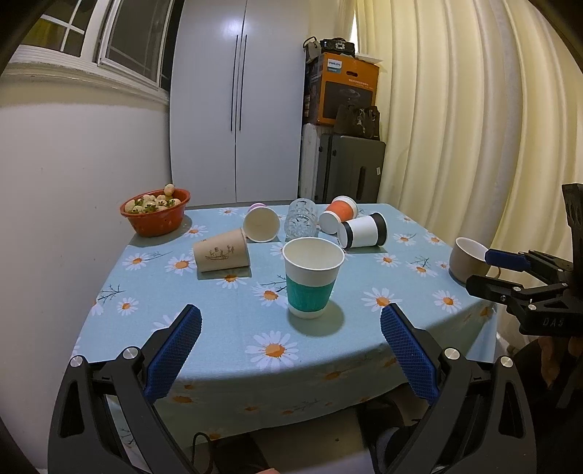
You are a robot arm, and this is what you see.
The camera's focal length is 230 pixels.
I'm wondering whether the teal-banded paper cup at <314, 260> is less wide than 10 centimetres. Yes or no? yes
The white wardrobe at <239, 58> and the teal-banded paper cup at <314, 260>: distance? That's roughly 167.3 centimetres.
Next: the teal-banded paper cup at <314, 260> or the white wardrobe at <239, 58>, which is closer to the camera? Pretty sure it's the teal-banded paper cup.
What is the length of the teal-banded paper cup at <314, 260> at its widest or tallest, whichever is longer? It comes to about 10.5 centimetres.
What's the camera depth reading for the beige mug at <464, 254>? I'd say 33.9 centimetres.
